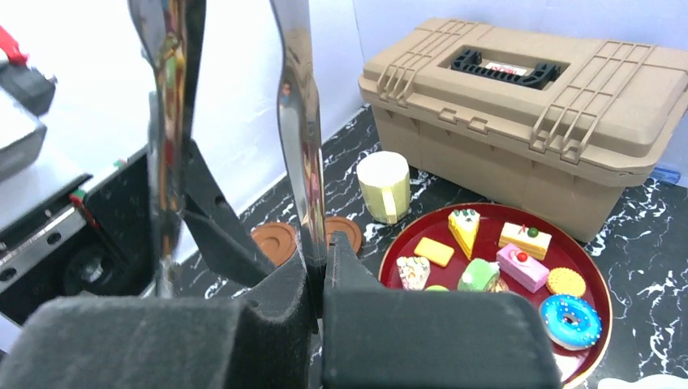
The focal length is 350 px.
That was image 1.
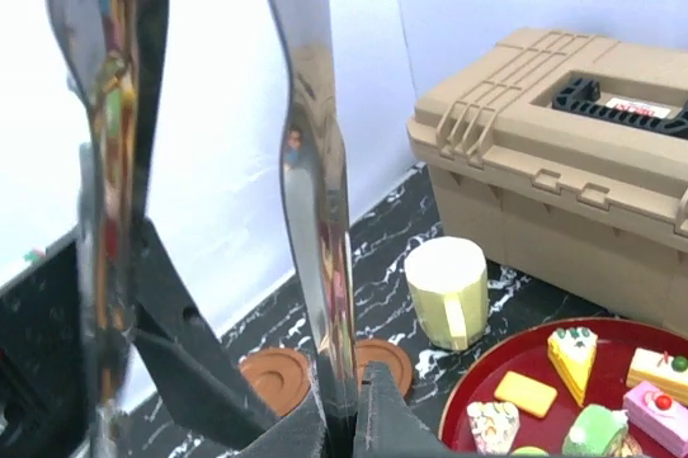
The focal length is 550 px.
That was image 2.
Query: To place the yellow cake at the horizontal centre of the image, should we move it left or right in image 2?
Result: Left
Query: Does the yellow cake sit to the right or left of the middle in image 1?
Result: Right
